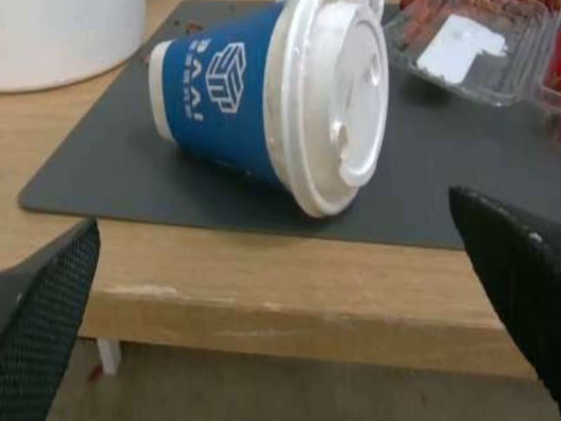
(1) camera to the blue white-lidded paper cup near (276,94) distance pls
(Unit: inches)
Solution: 7.3 inches
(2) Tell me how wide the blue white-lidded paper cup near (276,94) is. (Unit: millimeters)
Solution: 114 millimeters
